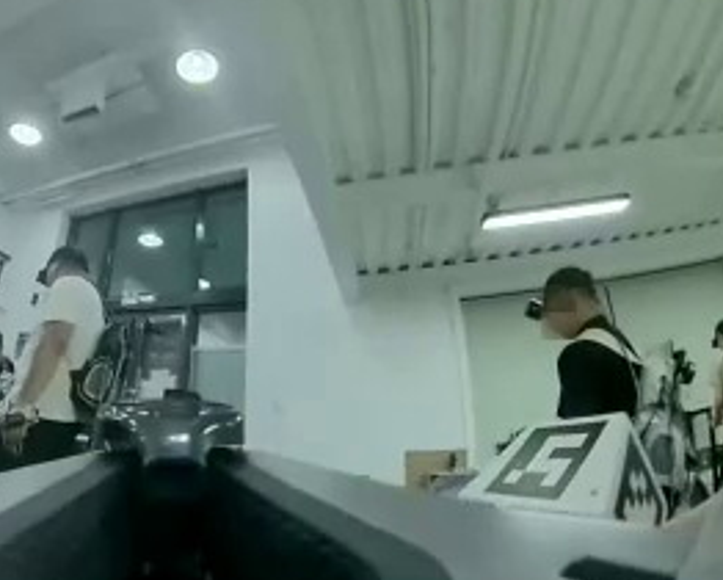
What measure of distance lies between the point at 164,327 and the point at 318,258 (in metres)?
2.309

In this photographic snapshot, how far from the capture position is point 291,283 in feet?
16.962

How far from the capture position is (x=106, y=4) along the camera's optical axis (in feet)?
11.284

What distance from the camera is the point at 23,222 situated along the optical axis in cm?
528.3

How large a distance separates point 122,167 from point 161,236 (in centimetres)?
123.1

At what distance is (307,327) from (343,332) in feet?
1.378

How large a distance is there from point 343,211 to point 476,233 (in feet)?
5.321

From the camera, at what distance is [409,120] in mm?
2680

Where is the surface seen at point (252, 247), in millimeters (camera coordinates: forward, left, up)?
(5328, 1373, 555)

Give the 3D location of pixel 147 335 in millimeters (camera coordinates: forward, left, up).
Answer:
(5202, 2847, -687)

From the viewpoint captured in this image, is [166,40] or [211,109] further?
[211,109]

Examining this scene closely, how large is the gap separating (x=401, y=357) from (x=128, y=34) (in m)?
4.954

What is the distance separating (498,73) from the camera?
239.3 centimetres

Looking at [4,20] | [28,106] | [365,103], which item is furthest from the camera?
[28,106]

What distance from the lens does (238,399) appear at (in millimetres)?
5128

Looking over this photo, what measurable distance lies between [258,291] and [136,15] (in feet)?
12.140

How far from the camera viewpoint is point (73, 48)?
3724 mm

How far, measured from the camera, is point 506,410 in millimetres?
4741

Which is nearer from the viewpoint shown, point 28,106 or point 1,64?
point 1,64

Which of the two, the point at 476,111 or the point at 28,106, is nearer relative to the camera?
the point at 476,111

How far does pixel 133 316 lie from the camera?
5266mm

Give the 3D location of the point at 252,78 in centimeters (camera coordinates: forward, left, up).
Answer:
(492.8, 122.8, 274.2)

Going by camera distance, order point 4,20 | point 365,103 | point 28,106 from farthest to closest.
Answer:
1. point 28,106
2. point 4,20
3. point 365,103
